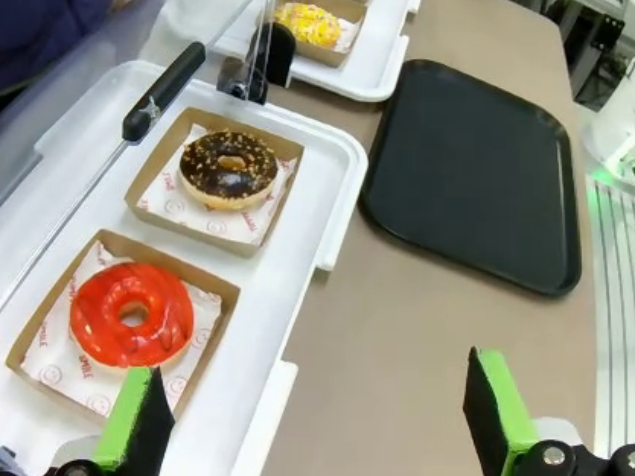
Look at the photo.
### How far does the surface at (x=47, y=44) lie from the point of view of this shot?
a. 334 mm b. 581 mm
b

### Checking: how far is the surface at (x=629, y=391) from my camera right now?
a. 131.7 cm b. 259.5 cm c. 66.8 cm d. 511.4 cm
c

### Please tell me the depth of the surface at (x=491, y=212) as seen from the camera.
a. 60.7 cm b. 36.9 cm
a

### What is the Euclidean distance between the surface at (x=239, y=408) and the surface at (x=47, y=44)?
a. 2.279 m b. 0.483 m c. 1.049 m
b

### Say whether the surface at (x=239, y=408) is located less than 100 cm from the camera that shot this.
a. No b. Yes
b

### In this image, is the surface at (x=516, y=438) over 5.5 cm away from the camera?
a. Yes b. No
a

